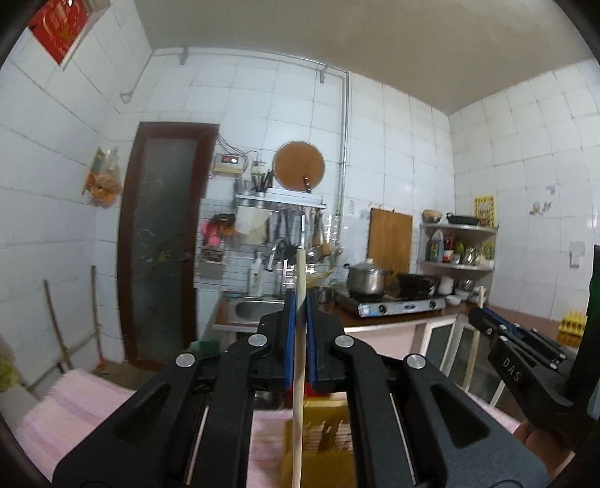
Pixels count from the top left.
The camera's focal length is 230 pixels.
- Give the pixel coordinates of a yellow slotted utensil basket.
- (327, 431)
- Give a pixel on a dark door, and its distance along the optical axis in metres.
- (157, 244), 1.38 m
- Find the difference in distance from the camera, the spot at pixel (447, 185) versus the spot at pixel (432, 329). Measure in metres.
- About 0.76 m.
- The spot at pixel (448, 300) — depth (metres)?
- The depth is 1.54 m.
